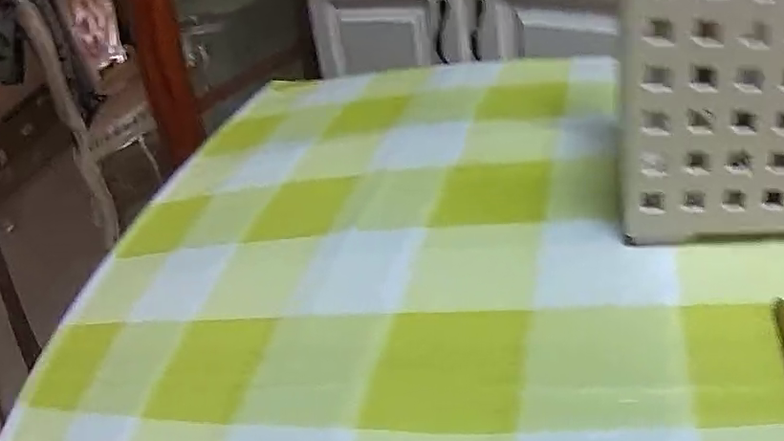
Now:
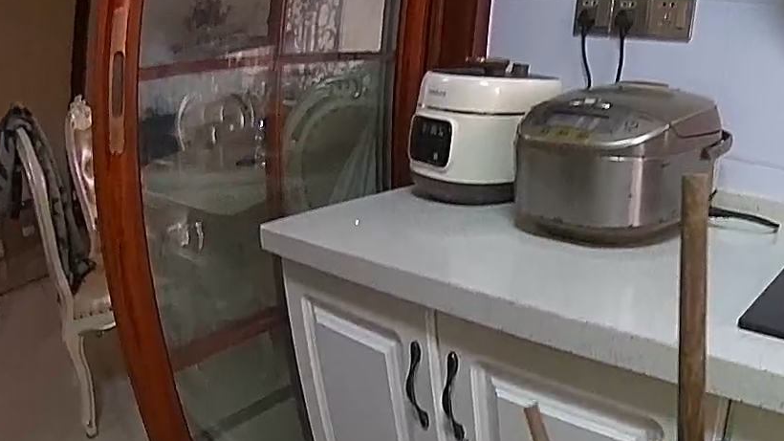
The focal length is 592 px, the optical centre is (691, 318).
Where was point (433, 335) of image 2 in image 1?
out of view
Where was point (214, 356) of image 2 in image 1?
[239, 96]
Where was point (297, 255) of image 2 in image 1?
out of view
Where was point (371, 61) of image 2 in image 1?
out of view
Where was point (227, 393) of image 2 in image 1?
hidden
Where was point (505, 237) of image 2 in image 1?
out of view
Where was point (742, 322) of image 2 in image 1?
out of view
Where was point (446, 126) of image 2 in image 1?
out of view
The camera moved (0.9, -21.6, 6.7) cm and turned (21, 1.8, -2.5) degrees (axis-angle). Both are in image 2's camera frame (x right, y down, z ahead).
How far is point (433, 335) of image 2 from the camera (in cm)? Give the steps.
Match in image 1: out of view, so can't triangulate
Depth: about 69.2 cm
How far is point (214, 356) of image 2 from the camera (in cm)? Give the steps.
Match in image 1: (239, 96)
Lens distortion: too large to triangulate
Depth: about 84.0 cm
